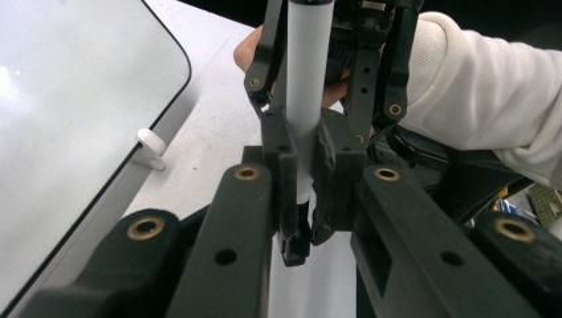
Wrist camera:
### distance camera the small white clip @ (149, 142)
217 mm.

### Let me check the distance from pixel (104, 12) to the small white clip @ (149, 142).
109 mm.

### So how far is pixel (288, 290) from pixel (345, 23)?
180 mm.

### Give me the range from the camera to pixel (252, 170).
81 mm.

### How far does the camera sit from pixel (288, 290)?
210 mm.

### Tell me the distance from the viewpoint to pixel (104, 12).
223 mm.

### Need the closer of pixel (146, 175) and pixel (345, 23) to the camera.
Pixel (345, 23).

